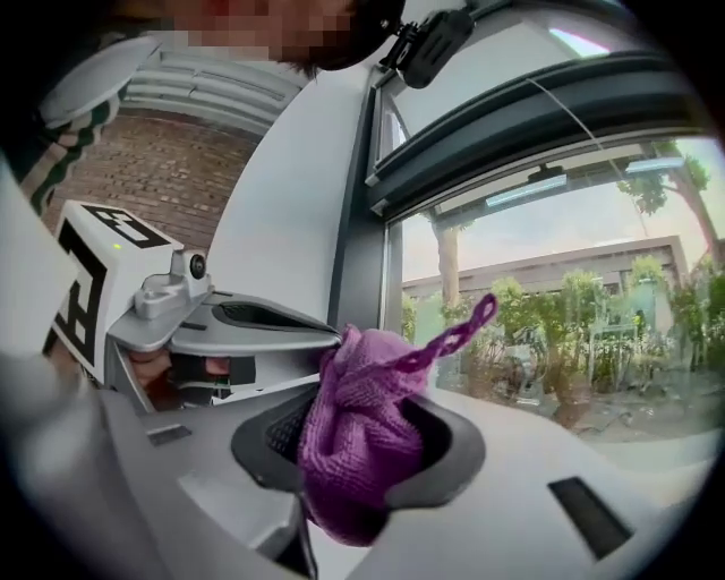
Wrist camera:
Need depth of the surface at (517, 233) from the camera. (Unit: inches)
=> About 8.4 inches.
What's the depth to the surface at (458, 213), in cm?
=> Somewhere near 29.9 centimeters.
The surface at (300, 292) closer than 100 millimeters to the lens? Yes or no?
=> No.
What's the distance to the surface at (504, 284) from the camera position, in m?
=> 0.226 meters or so.
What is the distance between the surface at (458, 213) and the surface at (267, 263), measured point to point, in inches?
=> Roughly 15.0 inches in a straight line.
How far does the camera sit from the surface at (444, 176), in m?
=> The depth is 0.281 meters.
